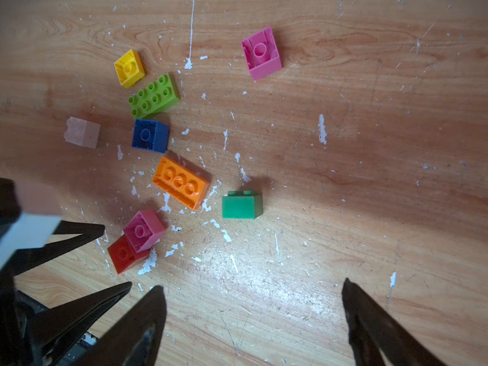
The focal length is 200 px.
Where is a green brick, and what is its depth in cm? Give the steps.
Location: (241, 205)
Endpoints: (242, 191), (242, 218)
Span in the image = 218 − 191 = 27 px
Real span ≈ 2.4 cm
Depth = focal length × real span ÷ span in the image = 200 × 2.4 ÷ 27 = 17.8 cm
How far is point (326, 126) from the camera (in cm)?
20.0
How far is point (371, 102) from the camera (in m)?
0.190
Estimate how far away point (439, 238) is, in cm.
17.1
